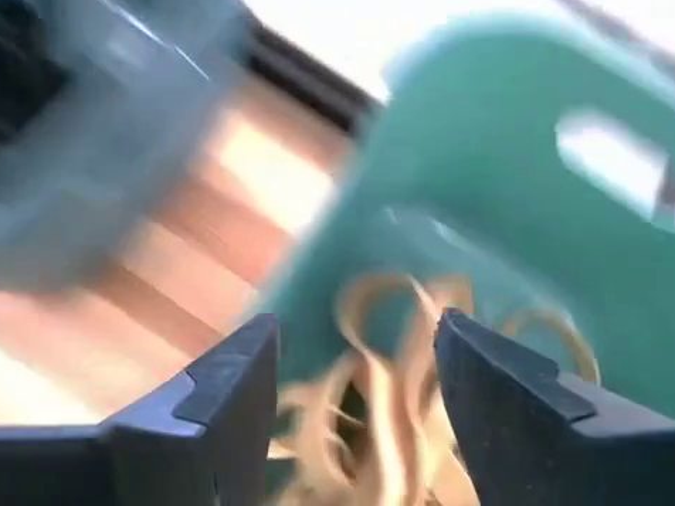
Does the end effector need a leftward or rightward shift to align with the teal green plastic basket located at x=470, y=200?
right
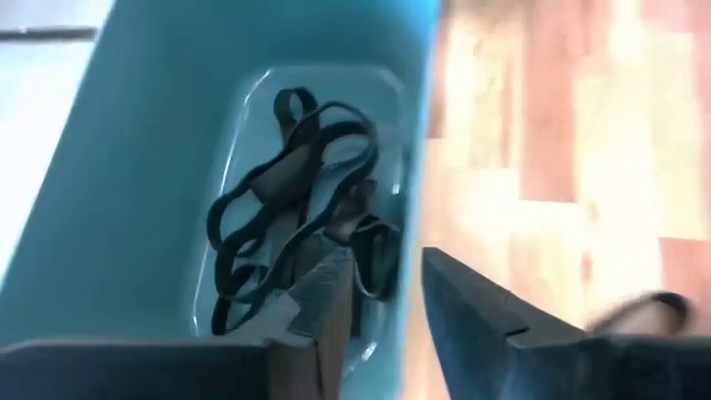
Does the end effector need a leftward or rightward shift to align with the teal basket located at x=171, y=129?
left
